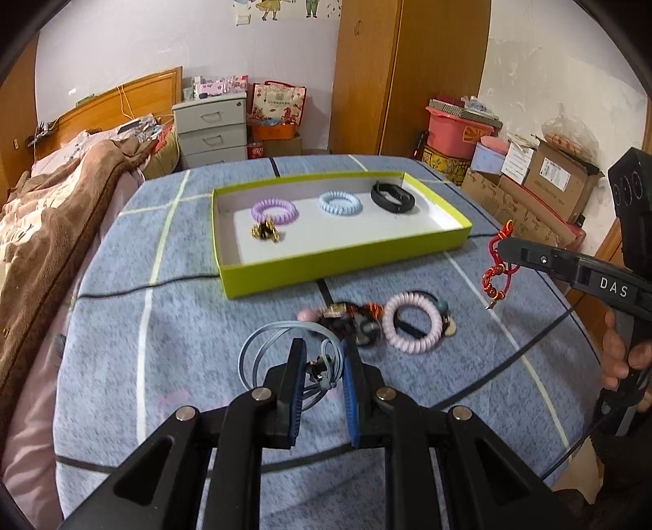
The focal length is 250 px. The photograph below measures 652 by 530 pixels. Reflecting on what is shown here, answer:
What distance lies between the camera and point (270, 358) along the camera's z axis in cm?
16.6

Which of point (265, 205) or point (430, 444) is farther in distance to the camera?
point (265, 205)

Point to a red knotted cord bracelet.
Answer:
(495, 271)

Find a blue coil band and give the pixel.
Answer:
[340,203]

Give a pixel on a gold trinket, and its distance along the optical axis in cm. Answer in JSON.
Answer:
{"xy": [266, 232], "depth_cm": 24.6}

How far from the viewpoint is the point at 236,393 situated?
0.144 meters

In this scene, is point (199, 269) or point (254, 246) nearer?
point (199, 269)

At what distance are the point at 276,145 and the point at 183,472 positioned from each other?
1.703 metres

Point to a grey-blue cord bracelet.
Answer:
[261,347]

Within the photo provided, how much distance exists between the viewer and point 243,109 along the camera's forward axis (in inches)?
40.36

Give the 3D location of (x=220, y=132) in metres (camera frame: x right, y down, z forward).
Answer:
(-0.539, -0.787, 1.083)

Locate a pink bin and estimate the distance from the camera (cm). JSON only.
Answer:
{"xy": [457, 131], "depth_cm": 84.0}

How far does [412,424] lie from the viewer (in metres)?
0.062

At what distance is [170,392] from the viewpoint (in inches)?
5.31

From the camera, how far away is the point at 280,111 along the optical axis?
1.334 metres

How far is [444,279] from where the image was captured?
0.236m

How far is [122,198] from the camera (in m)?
0.519

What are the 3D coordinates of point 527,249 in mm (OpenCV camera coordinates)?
(144, -22, 132)

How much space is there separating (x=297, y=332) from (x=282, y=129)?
1.594 m

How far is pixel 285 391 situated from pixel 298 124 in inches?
68.80

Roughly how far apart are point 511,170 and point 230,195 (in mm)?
1023

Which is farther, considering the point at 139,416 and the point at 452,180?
the point at 452,180

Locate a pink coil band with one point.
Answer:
[412,322]
